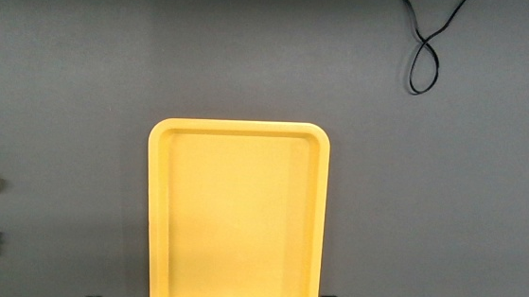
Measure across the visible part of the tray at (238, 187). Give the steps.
True size: about 26.3 cm
Edge pixels: (150, 222), (323, 228)
Apparent size = sqrt((323 - 150)^2 + (228 - 222)^2) = 173 px
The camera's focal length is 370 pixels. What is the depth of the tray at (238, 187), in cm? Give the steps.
Depth = focal length * true size / apparent size = 370 * 26.3 / 173 = 56.2 cm
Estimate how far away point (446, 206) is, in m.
0.571
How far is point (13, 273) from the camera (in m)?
0.605
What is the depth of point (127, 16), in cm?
53.1
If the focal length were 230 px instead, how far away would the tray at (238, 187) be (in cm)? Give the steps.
Depth = focal length * true size / apparent size = 230 * 26.3 / 173 = 35.0 cm
